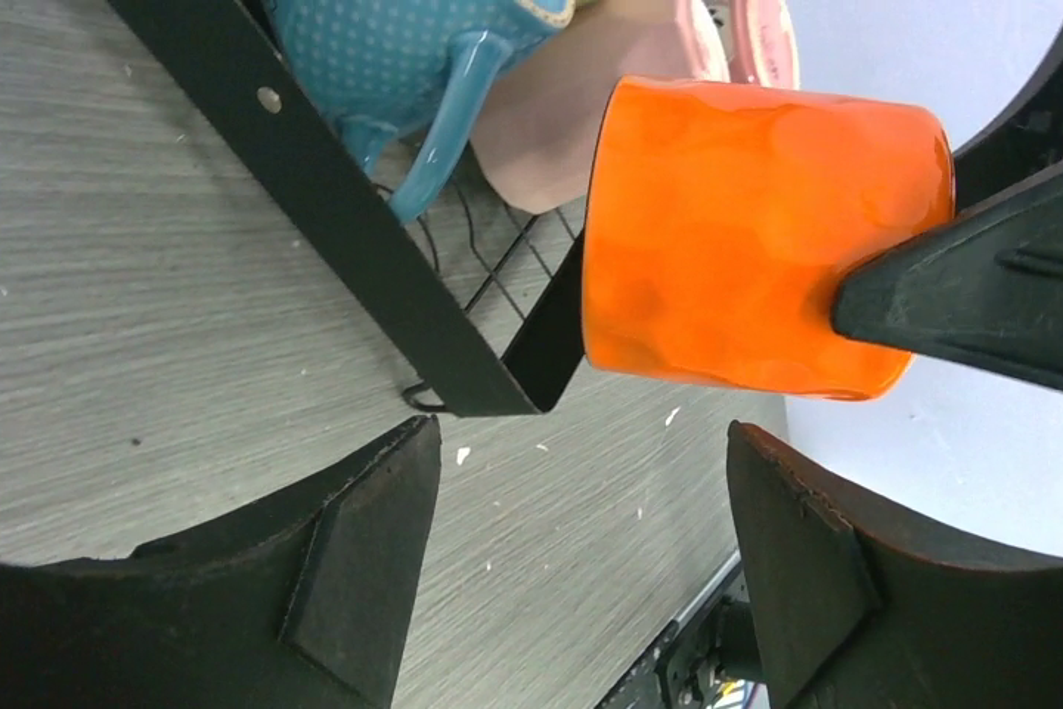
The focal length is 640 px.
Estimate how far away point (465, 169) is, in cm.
34.4
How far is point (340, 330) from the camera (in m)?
0.278
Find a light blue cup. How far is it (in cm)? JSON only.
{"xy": [397, 62], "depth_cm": 19.9}
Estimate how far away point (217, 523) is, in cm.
8.6
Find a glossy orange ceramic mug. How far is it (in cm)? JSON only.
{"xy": [764, 183], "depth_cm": 14.8}
